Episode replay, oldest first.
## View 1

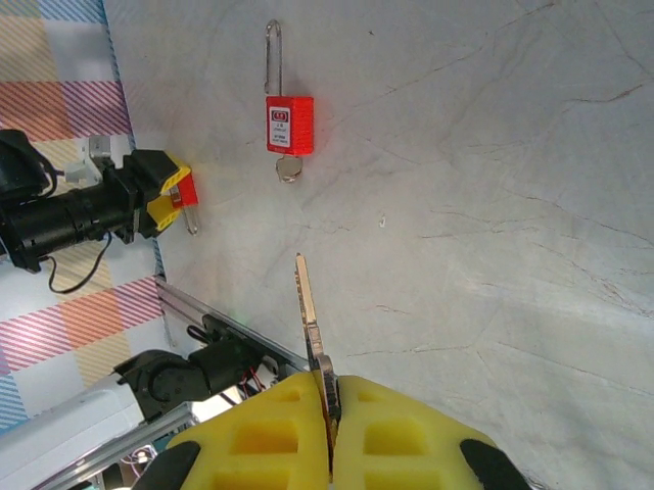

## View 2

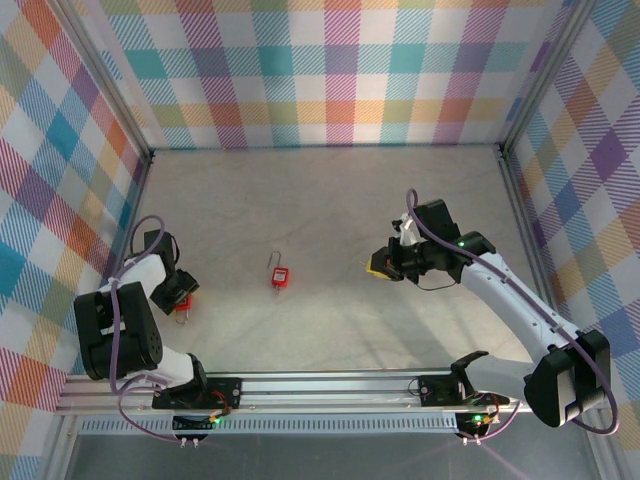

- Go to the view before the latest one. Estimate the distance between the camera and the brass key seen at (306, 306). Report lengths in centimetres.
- about 9.5 cm
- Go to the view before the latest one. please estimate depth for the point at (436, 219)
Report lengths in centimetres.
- about 26.3 cm
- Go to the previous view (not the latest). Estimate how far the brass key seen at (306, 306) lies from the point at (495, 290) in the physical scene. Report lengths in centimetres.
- about 18.6 cm
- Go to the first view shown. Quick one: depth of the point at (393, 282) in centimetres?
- about 30.6 cm
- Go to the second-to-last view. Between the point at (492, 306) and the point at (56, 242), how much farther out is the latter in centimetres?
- about 16.6 cm
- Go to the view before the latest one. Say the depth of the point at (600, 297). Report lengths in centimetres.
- about 20.2 cm
